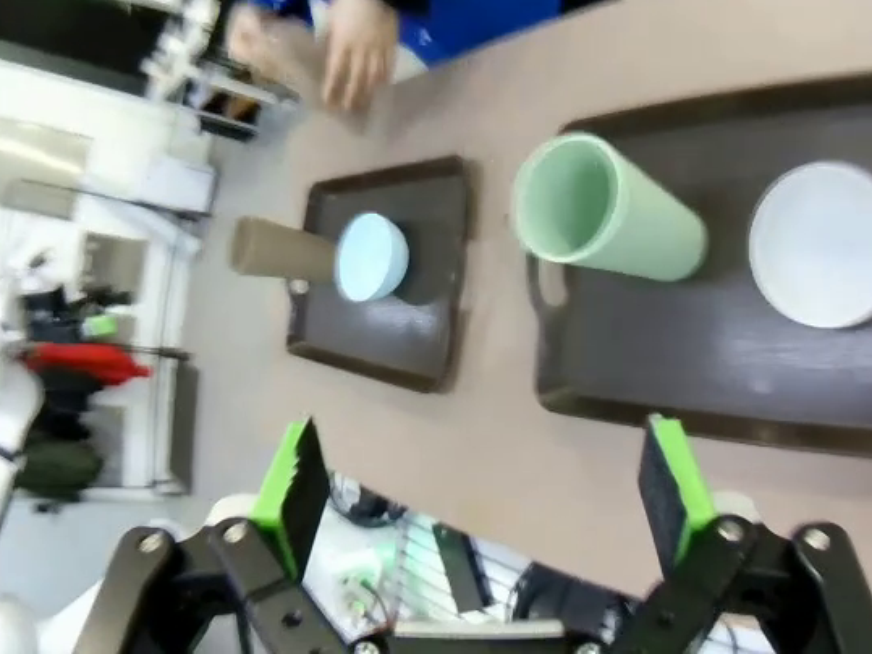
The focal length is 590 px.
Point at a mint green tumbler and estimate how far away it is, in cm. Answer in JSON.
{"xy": [591, 209], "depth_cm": 45.3}
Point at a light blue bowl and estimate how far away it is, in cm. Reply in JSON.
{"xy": [372, 258], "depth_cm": 72.5}
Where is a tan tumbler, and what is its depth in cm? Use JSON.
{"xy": [267, 248], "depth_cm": 76.7}
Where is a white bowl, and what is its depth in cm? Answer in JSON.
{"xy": [829, 245], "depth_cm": 39.2}
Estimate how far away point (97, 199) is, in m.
3.61
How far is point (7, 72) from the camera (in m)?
3.02
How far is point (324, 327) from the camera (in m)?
0.88
